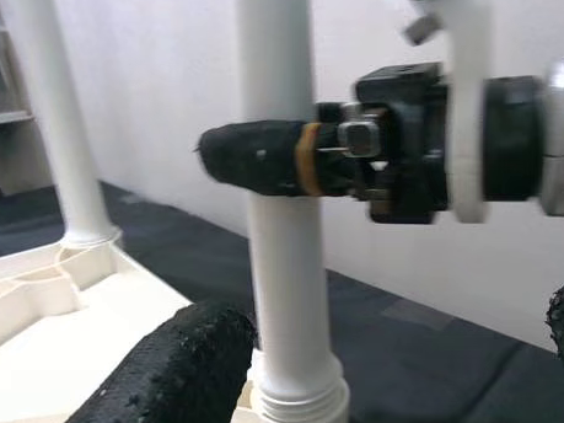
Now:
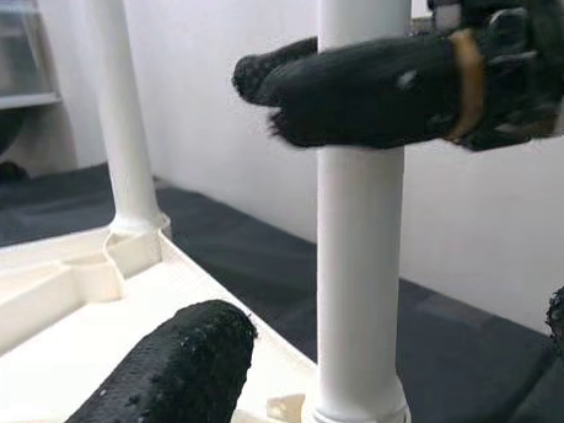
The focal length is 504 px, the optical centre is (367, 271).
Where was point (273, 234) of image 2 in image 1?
[244, 244]
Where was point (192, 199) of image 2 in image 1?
[165, 213]
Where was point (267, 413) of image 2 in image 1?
hidden
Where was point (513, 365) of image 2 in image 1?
[472, 367]
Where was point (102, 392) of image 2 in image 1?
on the gripper
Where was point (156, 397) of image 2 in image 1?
on the gripper
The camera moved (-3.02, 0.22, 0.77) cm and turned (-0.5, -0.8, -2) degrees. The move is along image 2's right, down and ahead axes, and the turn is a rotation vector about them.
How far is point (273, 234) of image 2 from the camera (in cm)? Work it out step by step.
Same point in image 1: (244, 244)
Lens distortion: small
Corrected for the turn = (244, 244) rotated by (0.5, 0.8, 2) degrees = (252, 236)
Disparity in x = 252 - 273 = -21 px
Pixels from centre = 252 - 367 = -115 px
Depth = (focal length * move right - pixels from centre * move ahead) / disparity = (504 * (-3.02) - (-115) * 0.77) / (-21) = (-1522.08 - (-88.55)) / (-21) = -1433.53 / (-21) = 68.3 cm
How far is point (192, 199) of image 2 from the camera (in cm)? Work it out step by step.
Same point in image 1: (165, 213)
Lens distortion: small
Corrected for the turn = (165, 213) rotated by (0.5, 0.8, 2) degrees = (175, 202)
Disparity in x = 175 - 192 = -17 px
Pixels from centre = 175 - 367 = -192 px
Depth = (focal length * move right - pixels from centre * move ahead) / disparity = (504 * (-3.02) - (-192) * 0.77) / (-17) = (-1522.08 - (-147.84)) / (-17) = -1374.24 / (-17) = 80.8 cm
